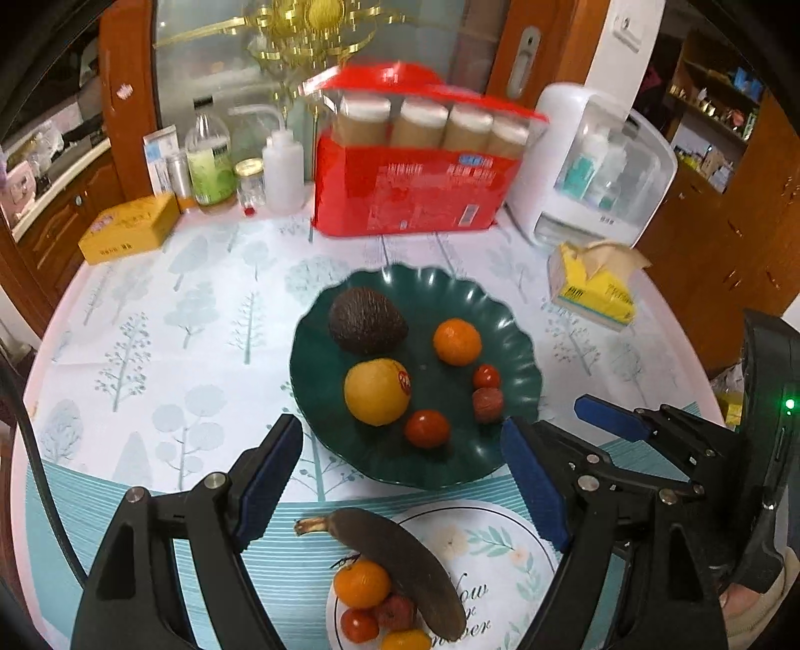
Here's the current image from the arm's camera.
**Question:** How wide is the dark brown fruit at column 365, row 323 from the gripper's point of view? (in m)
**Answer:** Roughly 0.058 meters.

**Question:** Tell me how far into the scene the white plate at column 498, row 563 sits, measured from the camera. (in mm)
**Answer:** The depth is 197 millimeters.

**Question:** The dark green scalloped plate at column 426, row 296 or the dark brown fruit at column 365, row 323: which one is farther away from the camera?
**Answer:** the dark green scalloped plate

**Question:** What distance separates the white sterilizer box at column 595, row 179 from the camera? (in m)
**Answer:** Looks like 0.395 meters.

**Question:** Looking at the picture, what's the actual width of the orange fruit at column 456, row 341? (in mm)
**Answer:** Somewhere near 46 millimeters.

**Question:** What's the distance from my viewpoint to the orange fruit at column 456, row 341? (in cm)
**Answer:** Around 27.6 centimeters.

